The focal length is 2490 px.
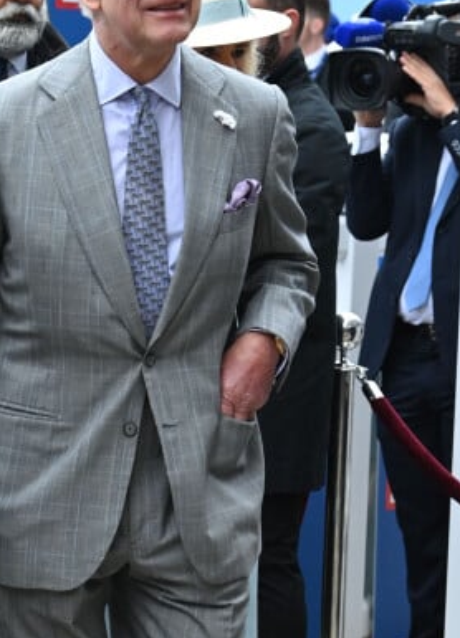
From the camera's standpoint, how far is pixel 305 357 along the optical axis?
659 cm

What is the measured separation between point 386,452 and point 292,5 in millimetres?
1836

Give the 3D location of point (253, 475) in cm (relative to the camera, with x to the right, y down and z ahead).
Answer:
(5, 30, 470)

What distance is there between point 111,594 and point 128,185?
0.76 metres

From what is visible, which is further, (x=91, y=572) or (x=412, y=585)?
(x=412, y=585)

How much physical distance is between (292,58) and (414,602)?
2228 millimetres

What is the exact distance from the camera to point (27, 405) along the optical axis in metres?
4.48

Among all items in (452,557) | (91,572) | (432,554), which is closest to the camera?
(91,572)

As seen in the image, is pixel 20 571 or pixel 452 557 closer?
pixel 20 571

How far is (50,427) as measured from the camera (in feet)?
14.6

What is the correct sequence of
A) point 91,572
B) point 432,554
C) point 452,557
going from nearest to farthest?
point 91,572, point 452,557, point 432,554

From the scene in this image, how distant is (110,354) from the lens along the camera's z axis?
14.6 ft

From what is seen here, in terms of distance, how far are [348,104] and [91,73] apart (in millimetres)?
3069

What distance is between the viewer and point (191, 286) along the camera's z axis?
450cm

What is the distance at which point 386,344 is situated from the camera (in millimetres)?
7879

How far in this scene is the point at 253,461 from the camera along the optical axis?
4.72 meters

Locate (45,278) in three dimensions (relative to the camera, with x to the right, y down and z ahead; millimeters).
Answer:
(-329, -72, 4448)

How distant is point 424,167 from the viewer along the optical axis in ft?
25.8

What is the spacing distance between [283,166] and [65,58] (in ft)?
1.55

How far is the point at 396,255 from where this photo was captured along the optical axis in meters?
7.87

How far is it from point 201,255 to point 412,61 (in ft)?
10.6

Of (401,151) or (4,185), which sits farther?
(401,151)

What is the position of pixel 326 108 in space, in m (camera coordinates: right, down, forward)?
(0.26, -0.56, 6.67)
